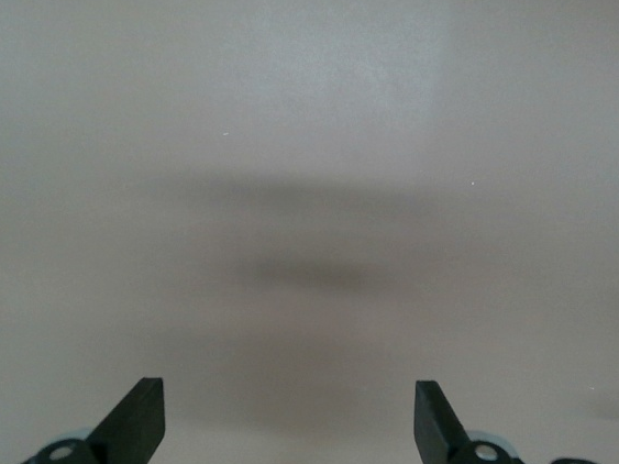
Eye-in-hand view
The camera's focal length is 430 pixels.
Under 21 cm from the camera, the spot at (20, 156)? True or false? False
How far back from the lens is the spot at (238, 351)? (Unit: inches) 20.8
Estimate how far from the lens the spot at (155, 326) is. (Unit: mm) 523
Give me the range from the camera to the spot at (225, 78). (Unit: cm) 44.7
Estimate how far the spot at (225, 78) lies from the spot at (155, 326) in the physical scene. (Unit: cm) 30.3
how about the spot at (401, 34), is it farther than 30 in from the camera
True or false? False
